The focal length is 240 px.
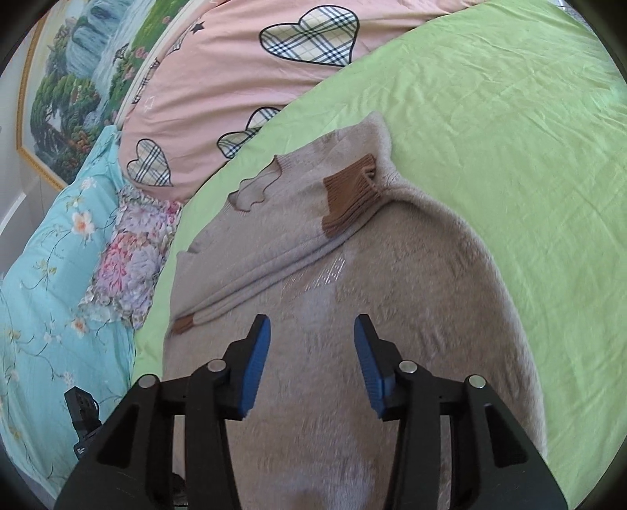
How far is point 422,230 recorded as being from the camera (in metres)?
0.156

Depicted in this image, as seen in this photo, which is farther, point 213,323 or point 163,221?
point 163,221

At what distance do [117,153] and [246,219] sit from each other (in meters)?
0.722

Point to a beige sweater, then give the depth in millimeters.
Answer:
(392, 314), 148 millimeters

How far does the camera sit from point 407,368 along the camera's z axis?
0.074m

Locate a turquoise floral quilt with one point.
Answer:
(51, 274)

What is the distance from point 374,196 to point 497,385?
16.8 cm

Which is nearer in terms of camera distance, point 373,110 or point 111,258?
point 373,110

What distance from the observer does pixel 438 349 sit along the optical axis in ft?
0.358

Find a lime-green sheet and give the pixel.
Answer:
[529,137]

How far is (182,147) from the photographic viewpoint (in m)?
0.544

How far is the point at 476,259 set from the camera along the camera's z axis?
0.112 metres

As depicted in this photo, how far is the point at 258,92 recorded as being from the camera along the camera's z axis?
0.449 metres

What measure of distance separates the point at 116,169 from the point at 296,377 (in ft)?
2.970

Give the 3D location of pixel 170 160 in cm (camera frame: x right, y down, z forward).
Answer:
(-41.0, -28.4, 57.4)

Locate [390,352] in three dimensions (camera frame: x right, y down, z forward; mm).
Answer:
(31, 37, 86)

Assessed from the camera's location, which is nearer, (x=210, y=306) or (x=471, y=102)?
(x=471, y=102)

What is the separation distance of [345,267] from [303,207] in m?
0.120

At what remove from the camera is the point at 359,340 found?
10.6cm

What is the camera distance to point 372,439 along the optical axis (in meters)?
0.108
